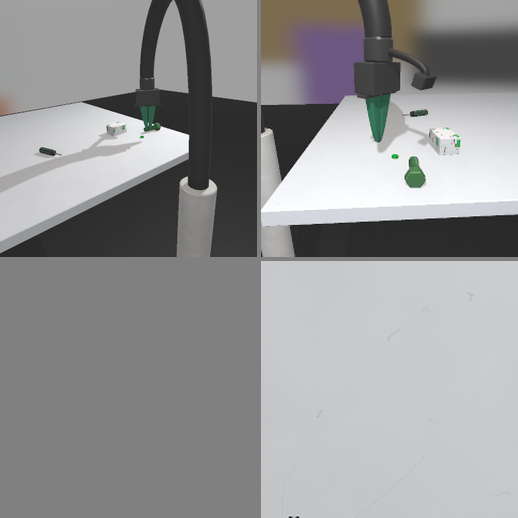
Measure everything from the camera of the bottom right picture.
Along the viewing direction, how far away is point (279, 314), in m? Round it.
0.16 meters
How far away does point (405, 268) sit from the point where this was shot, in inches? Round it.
7 inches
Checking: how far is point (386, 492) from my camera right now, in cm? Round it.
20 centimeters
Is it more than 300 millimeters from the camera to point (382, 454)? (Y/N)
N
